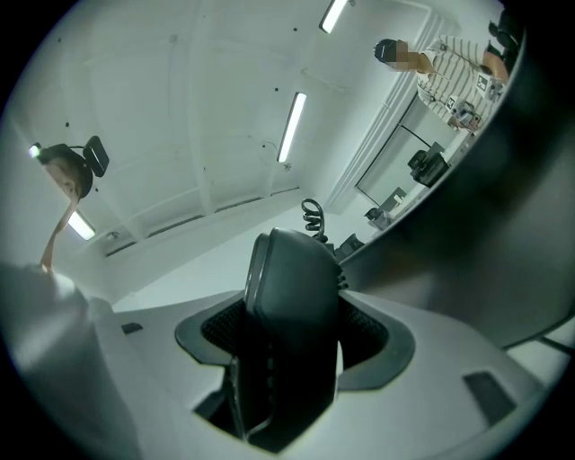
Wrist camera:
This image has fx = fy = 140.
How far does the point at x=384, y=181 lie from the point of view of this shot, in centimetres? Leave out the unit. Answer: 276.3
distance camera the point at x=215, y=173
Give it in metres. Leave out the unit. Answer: 2.281
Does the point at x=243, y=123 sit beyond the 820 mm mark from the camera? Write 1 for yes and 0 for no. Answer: 1
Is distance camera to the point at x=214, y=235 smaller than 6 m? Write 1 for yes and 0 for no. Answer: 1
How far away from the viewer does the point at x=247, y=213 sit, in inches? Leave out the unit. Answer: 118.5
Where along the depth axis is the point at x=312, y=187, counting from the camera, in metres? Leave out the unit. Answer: 4.006
